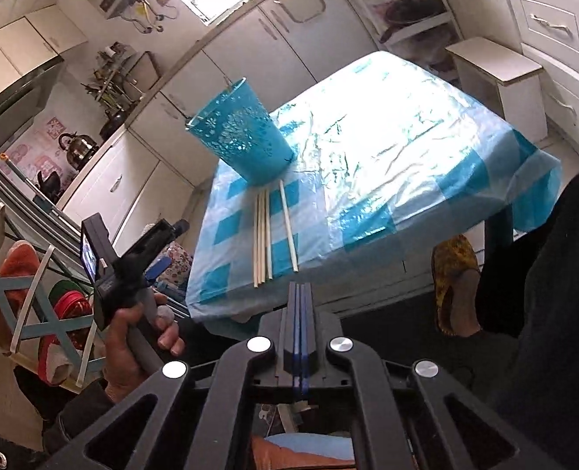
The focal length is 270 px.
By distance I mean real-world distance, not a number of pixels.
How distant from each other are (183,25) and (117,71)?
641 millimetres

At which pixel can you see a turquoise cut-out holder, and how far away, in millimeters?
(241, 138), 377 millimeters

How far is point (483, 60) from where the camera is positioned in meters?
0.500

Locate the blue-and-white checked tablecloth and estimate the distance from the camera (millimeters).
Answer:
[388, 160], 270 millimeters

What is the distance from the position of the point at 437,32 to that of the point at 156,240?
1.281 meters

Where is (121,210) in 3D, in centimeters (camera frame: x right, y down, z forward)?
(-95.5, -13.0, 131.1)

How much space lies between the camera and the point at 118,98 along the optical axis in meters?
1.635

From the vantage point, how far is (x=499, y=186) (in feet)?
0.589

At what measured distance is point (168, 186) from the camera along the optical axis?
1.665 metres

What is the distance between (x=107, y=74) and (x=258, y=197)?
2.191 meters

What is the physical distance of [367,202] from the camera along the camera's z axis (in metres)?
0.255

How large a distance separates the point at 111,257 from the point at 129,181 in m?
1.427

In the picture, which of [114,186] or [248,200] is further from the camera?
[114,186]

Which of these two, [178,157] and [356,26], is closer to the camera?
[356,26]

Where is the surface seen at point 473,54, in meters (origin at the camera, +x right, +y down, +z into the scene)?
(0.566, -0.556, 0.540)

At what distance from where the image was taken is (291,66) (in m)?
1.182

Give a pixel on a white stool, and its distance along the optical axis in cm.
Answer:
(502,76), 42.5 cm

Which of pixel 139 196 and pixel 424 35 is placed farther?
pixel 139 196

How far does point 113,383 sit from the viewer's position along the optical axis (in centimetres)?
20.7

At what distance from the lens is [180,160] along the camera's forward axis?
167.4cm
